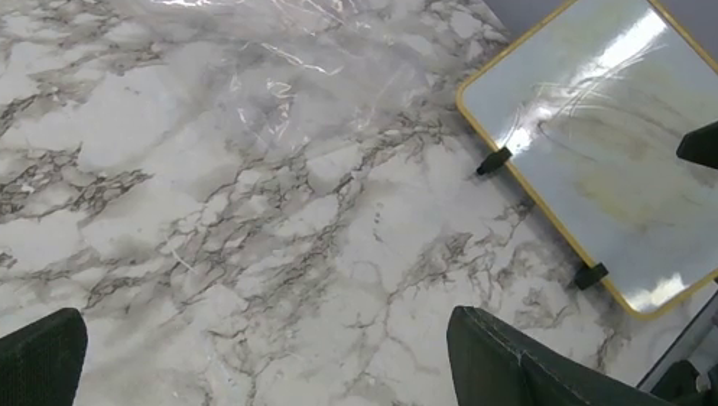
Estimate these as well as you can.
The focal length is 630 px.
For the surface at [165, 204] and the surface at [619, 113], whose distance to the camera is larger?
the surface at [619, 113]
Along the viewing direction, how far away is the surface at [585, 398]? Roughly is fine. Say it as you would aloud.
nine centimetres
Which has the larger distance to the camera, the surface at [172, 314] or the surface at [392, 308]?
the surface at [392, 308]
